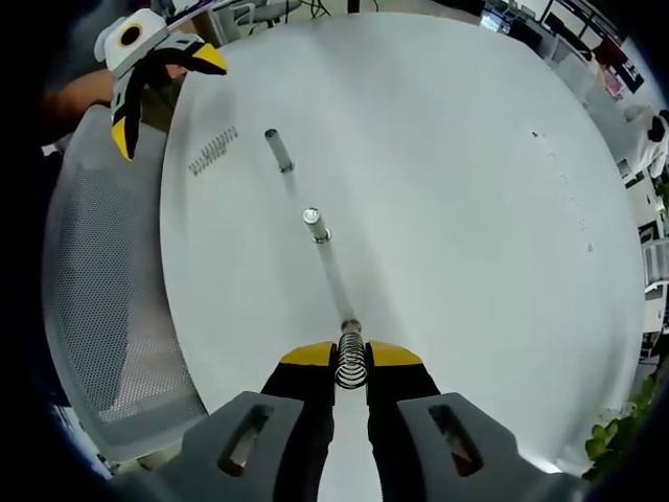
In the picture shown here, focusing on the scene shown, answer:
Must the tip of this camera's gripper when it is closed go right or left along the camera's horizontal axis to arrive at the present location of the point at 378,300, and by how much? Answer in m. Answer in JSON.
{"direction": "right", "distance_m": 0.028}

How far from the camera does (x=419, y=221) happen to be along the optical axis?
0.673 ft

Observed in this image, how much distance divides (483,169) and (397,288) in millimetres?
180

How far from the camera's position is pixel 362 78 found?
253mm

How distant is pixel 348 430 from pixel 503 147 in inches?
15.46

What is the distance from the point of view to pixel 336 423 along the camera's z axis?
16.4cm

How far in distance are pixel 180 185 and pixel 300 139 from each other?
16.9 centimetres

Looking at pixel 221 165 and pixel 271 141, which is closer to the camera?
pixel 271 141

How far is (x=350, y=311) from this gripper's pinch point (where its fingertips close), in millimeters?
63

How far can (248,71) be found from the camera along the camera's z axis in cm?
26.9

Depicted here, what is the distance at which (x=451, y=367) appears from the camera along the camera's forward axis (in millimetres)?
174

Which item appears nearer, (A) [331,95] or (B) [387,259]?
(B) [387,259]

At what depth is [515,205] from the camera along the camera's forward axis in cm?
20.9

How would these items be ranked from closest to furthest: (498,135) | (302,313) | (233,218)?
(302,313)
(233,218)
(498,135)

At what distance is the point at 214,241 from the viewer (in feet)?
0.67

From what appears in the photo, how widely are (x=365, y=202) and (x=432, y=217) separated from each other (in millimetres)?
68

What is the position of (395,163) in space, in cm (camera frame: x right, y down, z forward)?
(5.6, -8.7, 21.9)

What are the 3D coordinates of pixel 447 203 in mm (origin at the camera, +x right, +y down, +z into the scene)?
(109, -44, 209)

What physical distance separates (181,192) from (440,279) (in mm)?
314

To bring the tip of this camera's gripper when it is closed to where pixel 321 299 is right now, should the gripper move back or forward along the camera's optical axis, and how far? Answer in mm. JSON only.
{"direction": "forward", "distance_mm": 66}

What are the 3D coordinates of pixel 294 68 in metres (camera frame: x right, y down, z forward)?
(-0.079, -0.284, 0.264)

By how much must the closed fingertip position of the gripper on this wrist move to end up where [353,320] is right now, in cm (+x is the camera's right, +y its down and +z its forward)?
(0.5, 0.4, 6.1)

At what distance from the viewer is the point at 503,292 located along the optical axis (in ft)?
0.62

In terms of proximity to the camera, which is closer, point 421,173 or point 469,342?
point 469,342

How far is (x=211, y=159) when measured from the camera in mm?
228

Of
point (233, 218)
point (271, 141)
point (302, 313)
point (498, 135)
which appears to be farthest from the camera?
point (498, 135)

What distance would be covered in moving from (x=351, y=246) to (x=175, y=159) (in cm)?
28.3
